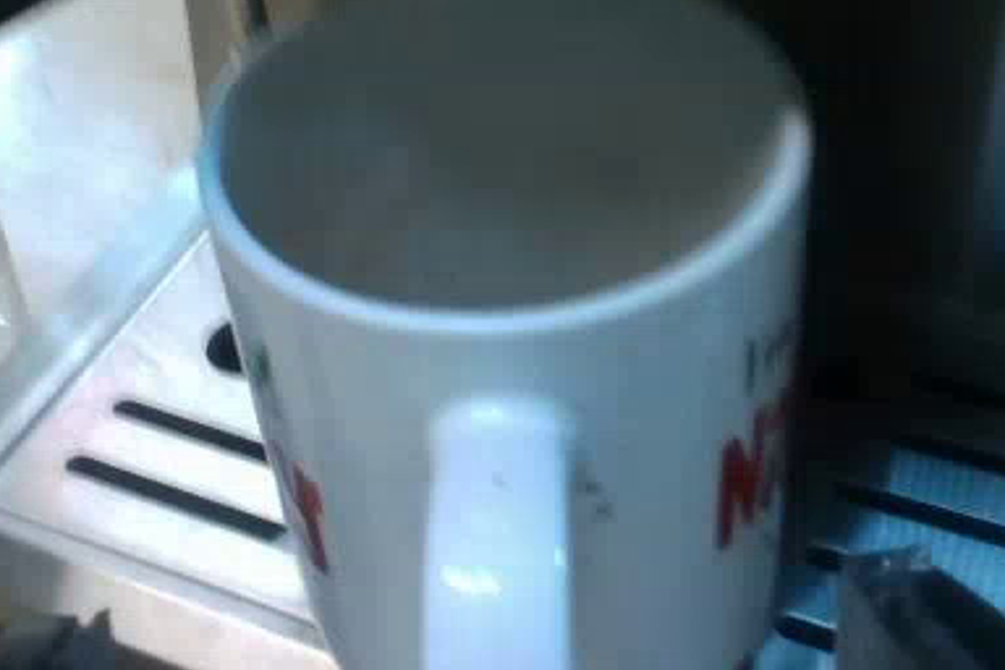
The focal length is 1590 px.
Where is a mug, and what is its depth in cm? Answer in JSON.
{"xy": [509, 289], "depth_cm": 26.2}
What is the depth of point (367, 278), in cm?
25.0
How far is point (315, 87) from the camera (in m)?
0.235
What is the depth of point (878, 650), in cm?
11.0
